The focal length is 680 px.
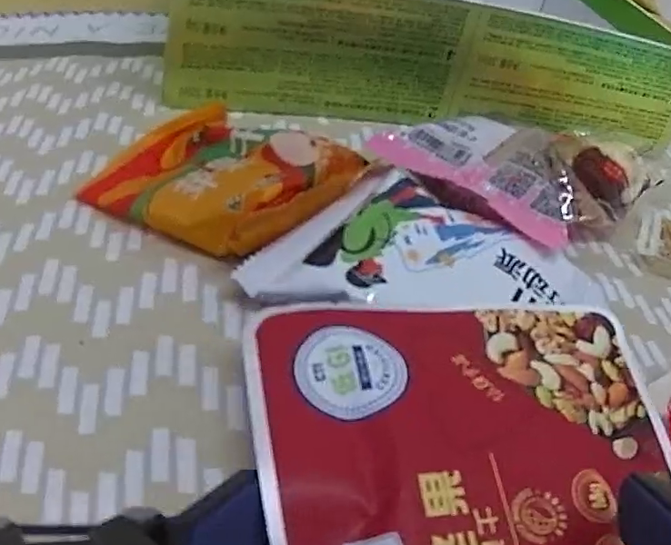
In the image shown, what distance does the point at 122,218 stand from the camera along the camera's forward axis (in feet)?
0.780

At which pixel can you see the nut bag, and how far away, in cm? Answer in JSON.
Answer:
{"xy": [464, 469], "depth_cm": 15.0}

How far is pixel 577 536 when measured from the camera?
0.141 meters

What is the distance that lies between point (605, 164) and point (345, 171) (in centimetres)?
12.4

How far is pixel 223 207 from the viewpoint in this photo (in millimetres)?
217

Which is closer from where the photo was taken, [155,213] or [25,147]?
[155,213]

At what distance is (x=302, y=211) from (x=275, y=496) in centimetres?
10.6

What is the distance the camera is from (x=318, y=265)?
0.206m

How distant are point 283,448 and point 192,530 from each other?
0.120 ft

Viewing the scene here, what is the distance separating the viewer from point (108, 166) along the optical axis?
9.99 inches

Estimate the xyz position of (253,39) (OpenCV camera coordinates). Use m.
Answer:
(-0.039, -0.103, 0.288)

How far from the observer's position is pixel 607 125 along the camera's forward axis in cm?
34.3

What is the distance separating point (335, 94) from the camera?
1.025 ft

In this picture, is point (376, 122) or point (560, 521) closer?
point (560, 521)

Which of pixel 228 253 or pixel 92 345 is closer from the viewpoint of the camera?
pixel 92 345

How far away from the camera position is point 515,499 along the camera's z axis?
0.146 meters

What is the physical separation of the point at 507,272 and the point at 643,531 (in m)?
0.102

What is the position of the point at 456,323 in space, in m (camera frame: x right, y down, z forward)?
(0.032, 0.014, 0.178)
